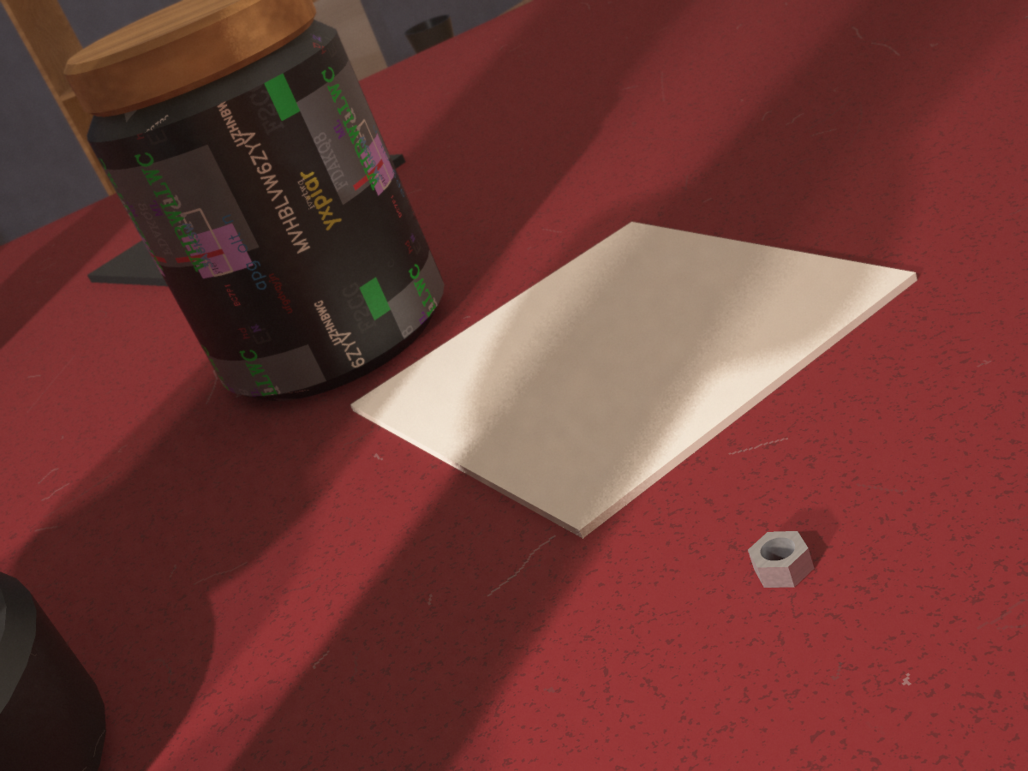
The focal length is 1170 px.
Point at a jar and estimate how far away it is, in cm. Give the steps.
Position in the image: (260, 191)
Opposite edges: (145, 243), (383, 141)
Size in pixels = sqrt((383 - 145)^2 + (243 - 141)^2) = 259 px
Actual size: about 7.3 cm
Depth = focal length * actual size / size in pixels = 1170 * 7.3 / 259 = 33.0 cm
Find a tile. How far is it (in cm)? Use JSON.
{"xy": [624, 365], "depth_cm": 29.3}
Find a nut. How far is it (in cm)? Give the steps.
Position in the image: (785, 551)
Opposite edges: (772, 532), (790, 586)
Size in pixels = sqrt((790 - 772)^2 + (586 - 532)^2) = 57 px
Actual size: about 1.1 cm
Depth = focal length * actual size / size in pixels = 1170 * 1.1 / 57 = 22.6 cm
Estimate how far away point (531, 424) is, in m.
0.284
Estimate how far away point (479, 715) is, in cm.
20.8
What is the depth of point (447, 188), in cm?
47.0
